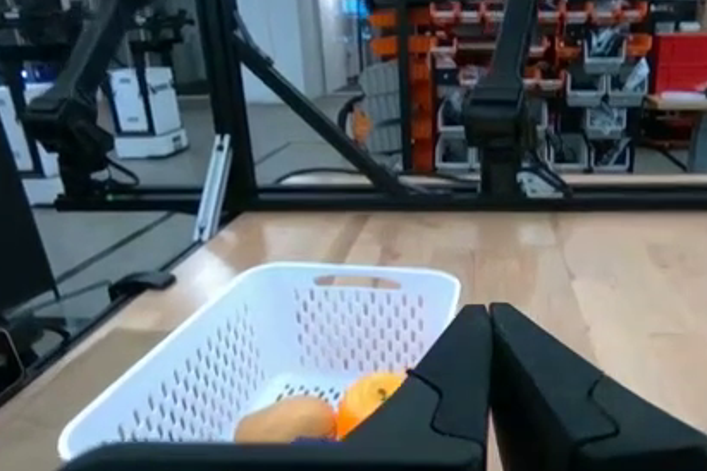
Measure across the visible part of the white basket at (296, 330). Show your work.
Real span ≈ 20.7 cm
Opposite edges: (85, 408), (456, 280)
Span in pixels = √((456 − 85)² + (408 − 280)²) = 392 px
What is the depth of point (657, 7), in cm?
212.1
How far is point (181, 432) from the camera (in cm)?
29.0
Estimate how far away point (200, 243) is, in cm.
65.6
